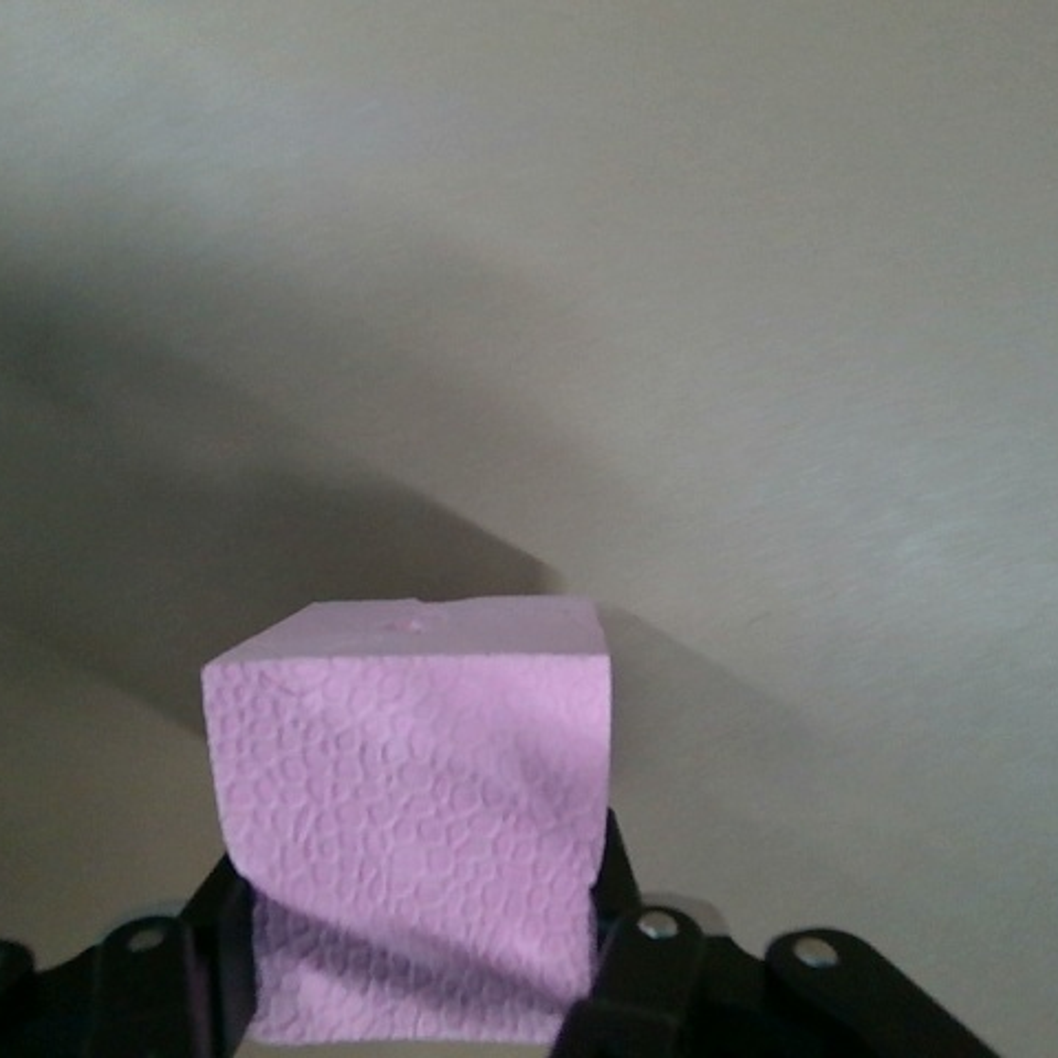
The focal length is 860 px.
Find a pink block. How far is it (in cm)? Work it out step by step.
Pixel: (411, 750)
Endpoints: (221, 819), (602, 819)
Size in pixels = 602 - 221 = 381 px
Actual size ~ 5.7 cm
Distance = focal length * actual size / size in pixels = 860 * 5.7 / 381 = 12.9 cm
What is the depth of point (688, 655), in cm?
19.8
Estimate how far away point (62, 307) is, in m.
0.20
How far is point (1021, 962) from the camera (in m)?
0.20
